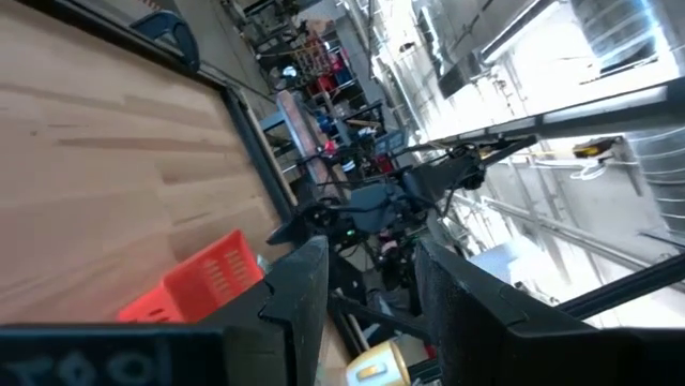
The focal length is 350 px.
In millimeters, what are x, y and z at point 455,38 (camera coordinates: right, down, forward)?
(1239, -1779, 3872)

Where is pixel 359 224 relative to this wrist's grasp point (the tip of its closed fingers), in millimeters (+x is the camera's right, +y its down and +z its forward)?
(9, 19, 366)

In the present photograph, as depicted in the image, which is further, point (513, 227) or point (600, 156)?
point (513, 227)

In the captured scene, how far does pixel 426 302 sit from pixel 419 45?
4862 mm

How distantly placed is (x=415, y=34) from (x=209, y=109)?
4401 millimetres

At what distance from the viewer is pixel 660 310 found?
2469 millimetres

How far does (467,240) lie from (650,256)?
6.983 feet

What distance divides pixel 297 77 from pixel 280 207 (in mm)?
4035

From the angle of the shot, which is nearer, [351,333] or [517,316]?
[517,316]

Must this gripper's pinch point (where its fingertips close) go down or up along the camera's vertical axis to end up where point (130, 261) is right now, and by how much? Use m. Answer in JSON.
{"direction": "down", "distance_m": 0.035}

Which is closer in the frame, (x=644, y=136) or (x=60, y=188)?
(x=60, y=188)

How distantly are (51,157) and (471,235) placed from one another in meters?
4.670

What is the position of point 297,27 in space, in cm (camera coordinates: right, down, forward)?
(-60.6, -212.9, 434.7)

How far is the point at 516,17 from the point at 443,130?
5.783ft

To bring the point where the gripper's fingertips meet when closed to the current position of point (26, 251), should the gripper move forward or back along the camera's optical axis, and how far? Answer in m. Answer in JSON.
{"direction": "forward", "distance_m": 0.106}

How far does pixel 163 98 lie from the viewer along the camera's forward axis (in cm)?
47.2

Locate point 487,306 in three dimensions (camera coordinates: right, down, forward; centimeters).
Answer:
(2.7, 2.1, 6.5)

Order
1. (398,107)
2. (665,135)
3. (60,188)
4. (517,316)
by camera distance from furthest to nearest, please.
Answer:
(398,107) → (665,135) → (60,188) → (517,316)

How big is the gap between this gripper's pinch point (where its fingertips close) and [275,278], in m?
0.042

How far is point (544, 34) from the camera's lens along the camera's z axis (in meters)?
2.597

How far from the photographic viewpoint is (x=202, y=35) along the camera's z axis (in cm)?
296.8

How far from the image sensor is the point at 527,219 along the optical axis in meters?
3.895

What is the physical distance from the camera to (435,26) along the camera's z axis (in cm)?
418.2

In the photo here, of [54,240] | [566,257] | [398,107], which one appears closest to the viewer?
[54,240]

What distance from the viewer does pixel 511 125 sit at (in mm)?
2464

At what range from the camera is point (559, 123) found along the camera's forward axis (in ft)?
6.951

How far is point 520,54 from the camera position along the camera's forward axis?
2.919 metres
